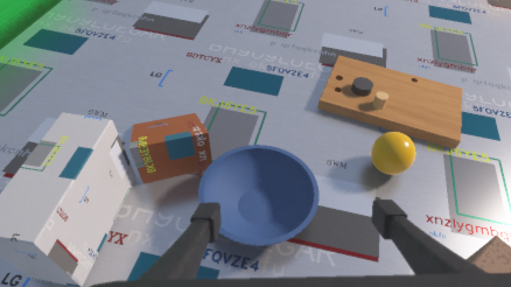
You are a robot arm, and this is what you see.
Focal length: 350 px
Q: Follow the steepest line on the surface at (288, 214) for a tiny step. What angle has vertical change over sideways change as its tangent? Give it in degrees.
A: Approx. 32 deg
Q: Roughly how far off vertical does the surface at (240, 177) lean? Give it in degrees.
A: Approx. 57 deg
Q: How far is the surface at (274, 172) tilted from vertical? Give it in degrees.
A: Approx. 53 deg
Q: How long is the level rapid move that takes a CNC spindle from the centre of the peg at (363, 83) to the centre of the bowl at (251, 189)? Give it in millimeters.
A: Approx. 163 millimeters
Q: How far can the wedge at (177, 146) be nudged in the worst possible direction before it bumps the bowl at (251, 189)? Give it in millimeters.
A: Approx. 10 millimeters
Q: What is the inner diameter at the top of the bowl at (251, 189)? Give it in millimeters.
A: Approx. 77 millimeters
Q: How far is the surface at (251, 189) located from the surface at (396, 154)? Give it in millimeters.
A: Approx. 114 millimeters
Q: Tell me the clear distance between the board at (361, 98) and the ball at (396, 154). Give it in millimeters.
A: Approx. 30 millimeters
